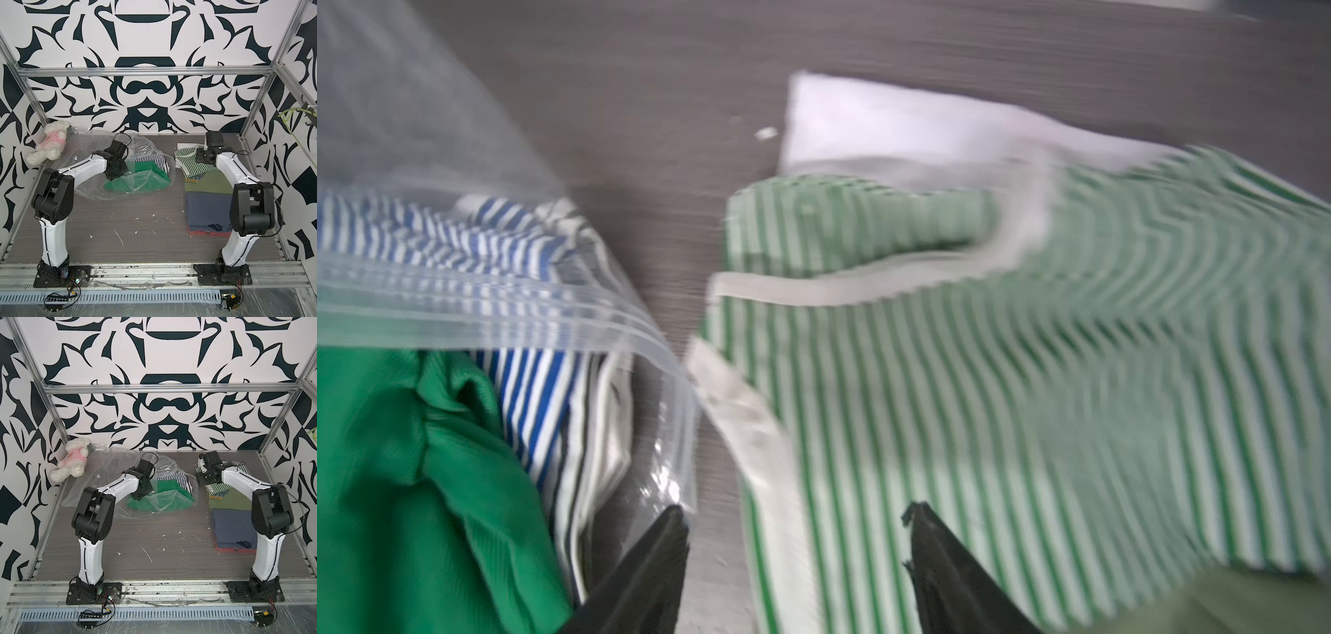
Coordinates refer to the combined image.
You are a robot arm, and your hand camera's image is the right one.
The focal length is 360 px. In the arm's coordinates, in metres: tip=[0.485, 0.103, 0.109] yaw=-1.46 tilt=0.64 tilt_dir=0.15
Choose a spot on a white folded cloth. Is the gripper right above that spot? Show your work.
White folded cloth: at (893, 130)
Where the gripper would land: (819, 474)
Gap right in the image: about 0.039 m
Gap up in the image: about 0.157 m
Image right, in the arm's axes = (cos(yaw), sin(yaw)) = (cos(-1.46), sin(-1.46)) = (0.111, -0.994)
Image up, in the arm's axes = (-sin(yaw), cos(yaw)) = (0.994, 0.111)
Move = gap right * image right + gap up * image up = 0.039 * (0.111, -0.994) + 0.157 * (0.994, 0.111) = (0.160, -0.021) m
Goal = tip + move = (0.485, 0.103) + (0.160, -0.021) = (0.645, 0.082) m
Length of the move = sqrt(0.160^2 + (-0.021)^2) = 0.161 m
Lined up (within 0.02 m)? 0.161 >= 0.02, so no
